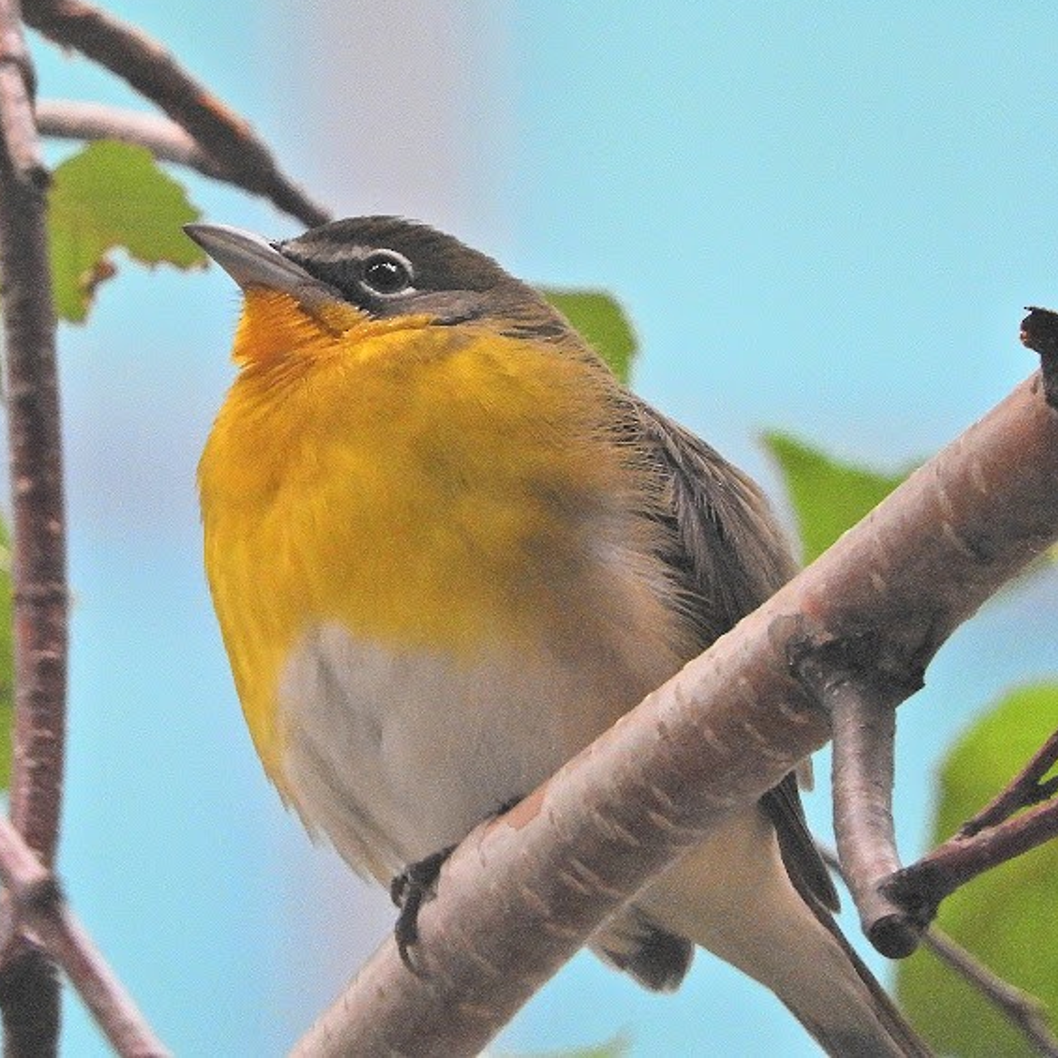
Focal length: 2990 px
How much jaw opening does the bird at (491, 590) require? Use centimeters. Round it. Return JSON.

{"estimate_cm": 7}

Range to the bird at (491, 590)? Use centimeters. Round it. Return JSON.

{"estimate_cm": 36}

